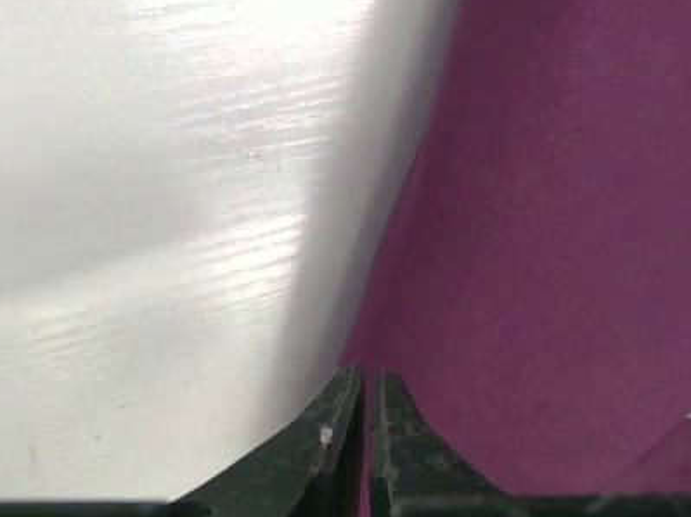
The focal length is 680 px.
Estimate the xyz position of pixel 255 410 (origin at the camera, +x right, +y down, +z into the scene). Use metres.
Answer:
(-0.028, 0.047, 0.209)

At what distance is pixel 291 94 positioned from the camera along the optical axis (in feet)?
0.616

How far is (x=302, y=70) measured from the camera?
18.6cm

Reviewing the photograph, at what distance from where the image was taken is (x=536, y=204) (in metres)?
0.211

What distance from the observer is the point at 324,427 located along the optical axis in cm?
10.4

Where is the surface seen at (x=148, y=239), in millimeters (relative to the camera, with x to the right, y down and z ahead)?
(-51, -5, 181)

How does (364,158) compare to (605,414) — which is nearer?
(364,158)

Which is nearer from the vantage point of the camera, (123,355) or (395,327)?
(123,355)

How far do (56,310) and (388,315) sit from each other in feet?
0.316

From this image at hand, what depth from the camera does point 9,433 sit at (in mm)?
179

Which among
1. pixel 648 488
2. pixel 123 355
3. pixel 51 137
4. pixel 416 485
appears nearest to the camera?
pixel 416 485

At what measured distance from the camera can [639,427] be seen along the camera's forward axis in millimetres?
257

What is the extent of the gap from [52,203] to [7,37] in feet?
0.124

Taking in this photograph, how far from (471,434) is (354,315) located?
0.060 m

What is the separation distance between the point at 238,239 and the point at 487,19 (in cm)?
9.6

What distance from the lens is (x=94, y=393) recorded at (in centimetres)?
18.6

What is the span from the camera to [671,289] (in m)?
0.241

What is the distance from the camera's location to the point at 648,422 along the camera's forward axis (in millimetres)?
258

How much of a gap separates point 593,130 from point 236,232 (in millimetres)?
114

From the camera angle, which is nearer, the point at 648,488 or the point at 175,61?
the point at 175,61

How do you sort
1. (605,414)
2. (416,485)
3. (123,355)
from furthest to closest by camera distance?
(605,414) → (123,355) → (416,485)

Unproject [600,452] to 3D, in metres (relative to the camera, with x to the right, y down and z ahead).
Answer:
(0.100, 0.076, 0.255)

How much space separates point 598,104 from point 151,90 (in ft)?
0.427
